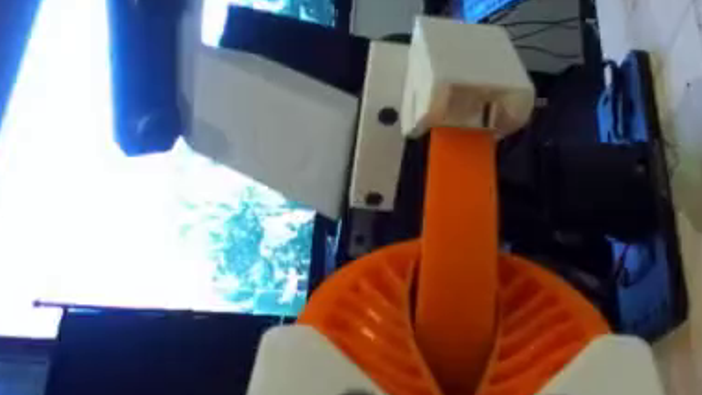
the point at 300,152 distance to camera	12.2in
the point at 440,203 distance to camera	6.8in
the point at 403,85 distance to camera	10.5in
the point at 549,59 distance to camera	67.7in
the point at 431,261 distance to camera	6.6in
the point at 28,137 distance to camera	100.1in
